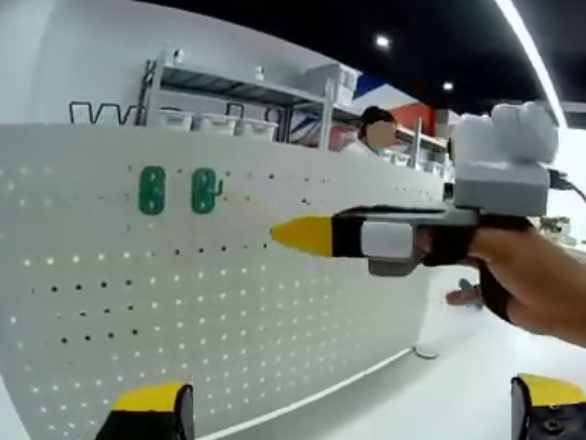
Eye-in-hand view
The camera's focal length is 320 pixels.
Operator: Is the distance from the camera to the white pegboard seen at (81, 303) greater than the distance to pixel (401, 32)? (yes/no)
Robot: No.
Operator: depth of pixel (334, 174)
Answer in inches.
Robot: 16.1
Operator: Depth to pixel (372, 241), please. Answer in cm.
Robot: 18.8
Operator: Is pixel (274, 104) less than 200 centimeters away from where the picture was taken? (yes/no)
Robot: No.
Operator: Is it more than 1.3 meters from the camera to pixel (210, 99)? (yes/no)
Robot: Yes.
